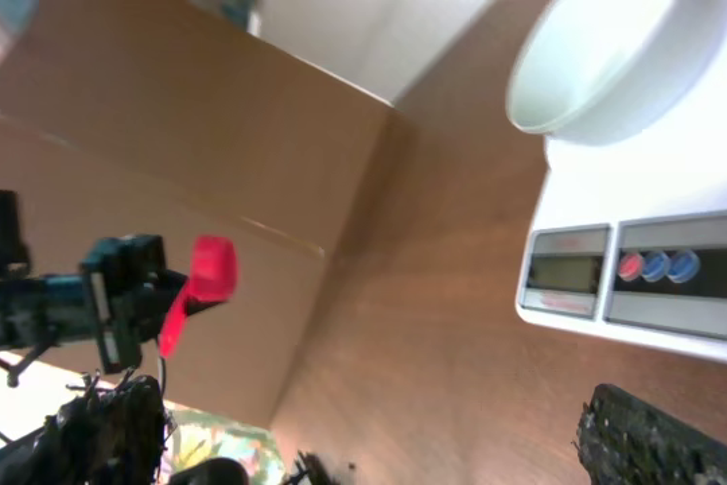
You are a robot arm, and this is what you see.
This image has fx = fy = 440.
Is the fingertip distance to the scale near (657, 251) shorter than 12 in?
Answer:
Yes.
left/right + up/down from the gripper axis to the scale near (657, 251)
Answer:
Right 5.5 in / down 0.9 in.
